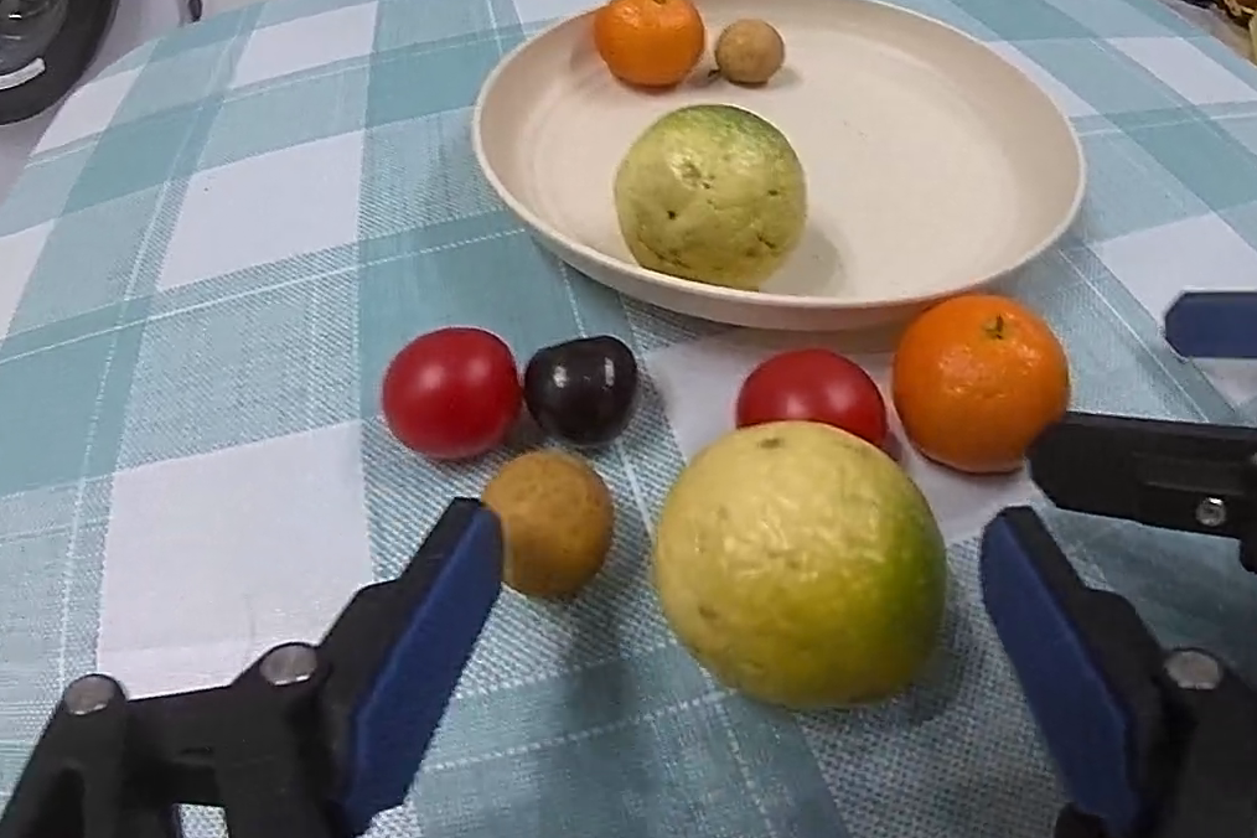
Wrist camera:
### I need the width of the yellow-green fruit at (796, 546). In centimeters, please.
4.5

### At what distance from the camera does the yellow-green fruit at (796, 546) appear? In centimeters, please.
10.5

